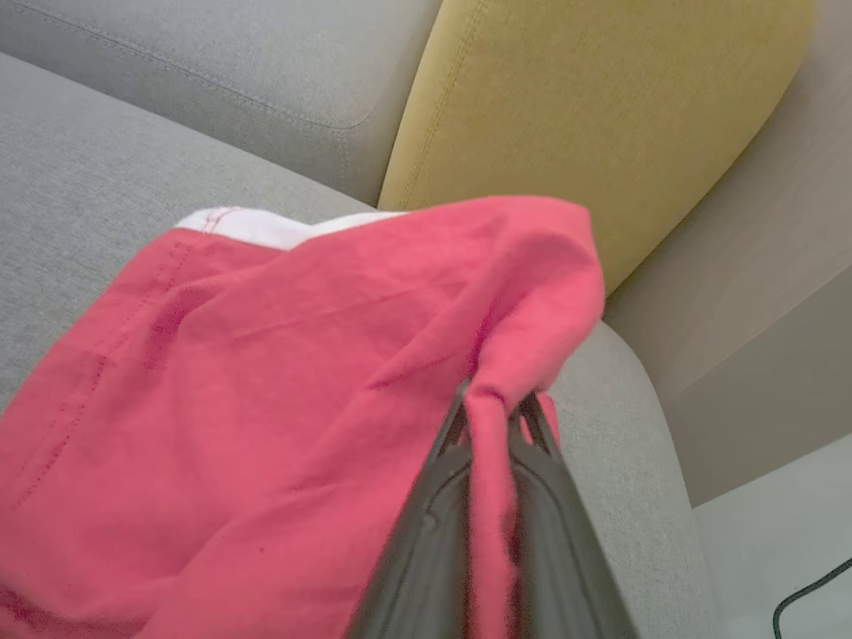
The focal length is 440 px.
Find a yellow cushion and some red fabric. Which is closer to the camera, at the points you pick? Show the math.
Yellow cushion: pixel (593, 103), depth ≈ 37.3 cm
Red fabric: pixel (171, 500), depth ≈ 11.0 cm
Comparison: 11.0 < 37.3
Closer: red fabric
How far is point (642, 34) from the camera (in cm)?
33.7
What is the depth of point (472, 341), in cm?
9.8
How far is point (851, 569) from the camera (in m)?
0.445
